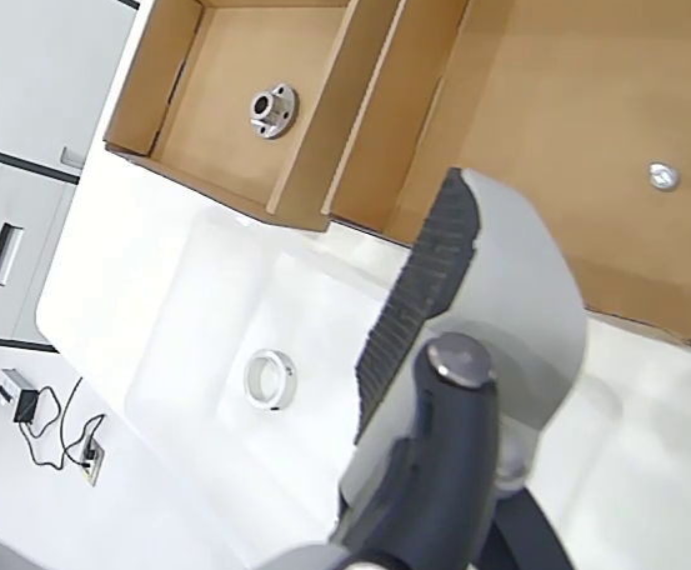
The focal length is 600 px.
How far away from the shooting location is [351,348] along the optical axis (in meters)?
0.50

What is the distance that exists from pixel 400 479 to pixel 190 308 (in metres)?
0.46

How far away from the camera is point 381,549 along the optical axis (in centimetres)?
6.8

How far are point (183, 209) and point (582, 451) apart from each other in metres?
0.43

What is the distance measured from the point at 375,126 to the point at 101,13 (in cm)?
79.7

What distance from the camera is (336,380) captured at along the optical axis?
1.638 ft

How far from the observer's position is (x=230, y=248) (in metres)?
0.52

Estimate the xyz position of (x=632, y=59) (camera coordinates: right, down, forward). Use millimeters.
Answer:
(173, -137, 407)

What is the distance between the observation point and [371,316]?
1.610 feet

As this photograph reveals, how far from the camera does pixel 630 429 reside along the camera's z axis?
388mm

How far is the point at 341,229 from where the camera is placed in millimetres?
519

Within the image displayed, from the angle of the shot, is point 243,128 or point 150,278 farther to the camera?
point 150,278

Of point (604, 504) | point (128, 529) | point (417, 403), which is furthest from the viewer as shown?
point (128, 529)

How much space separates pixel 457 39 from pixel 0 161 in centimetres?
82.3

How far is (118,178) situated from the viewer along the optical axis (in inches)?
29.33

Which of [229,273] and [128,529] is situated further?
[128,529]

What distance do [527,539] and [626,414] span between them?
12.91 inches

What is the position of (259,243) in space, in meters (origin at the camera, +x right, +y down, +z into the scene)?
(-0.083, -0.036, 0.570)

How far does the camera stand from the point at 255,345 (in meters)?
0.56

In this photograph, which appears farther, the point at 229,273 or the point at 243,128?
the point at 243,128

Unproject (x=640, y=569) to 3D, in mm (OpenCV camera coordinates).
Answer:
(148, 146, 376)

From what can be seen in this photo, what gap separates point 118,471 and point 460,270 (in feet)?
6.61

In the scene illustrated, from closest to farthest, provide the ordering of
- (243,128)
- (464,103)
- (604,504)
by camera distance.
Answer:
(604,504)
(464,103)
(243,128)
